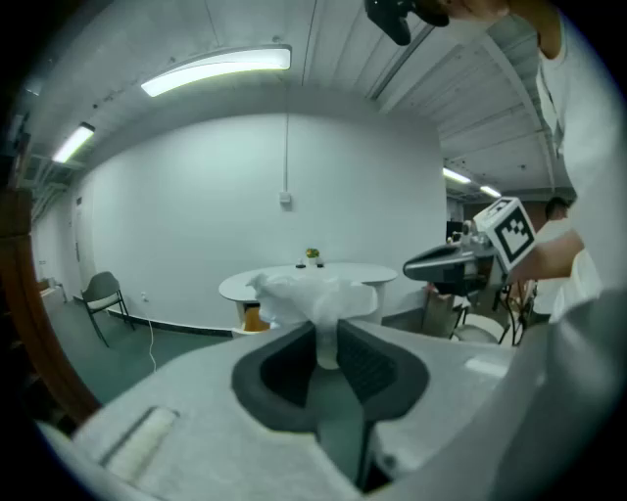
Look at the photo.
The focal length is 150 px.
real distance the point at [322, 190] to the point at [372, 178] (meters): 0.52
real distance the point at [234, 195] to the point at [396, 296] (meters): 1.92
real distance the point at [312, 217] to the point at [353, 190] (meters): 0.46
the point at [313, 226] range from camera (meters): 1.26
